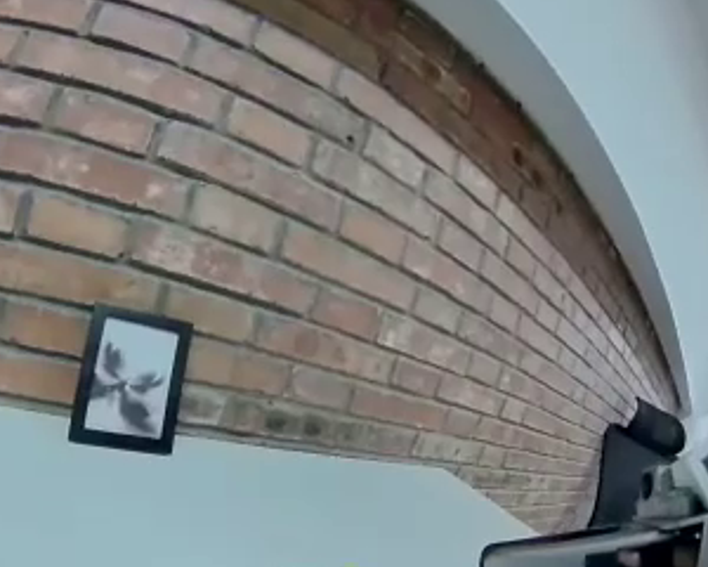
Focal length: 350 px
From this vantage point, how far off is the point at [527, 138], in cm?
The depth is 72.5 centimeters.
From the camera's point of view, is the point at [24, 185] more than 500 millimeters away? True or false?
false
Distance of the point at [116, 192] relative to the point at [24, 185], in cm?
Approximately 9.8 centimeters.
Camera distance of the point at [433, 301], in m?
0.601 meters from the camera.
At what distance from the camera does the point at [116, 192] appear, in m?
Roughly 0.335 meters from the viewpoint.
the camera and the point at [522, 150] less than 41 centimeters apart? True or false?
false
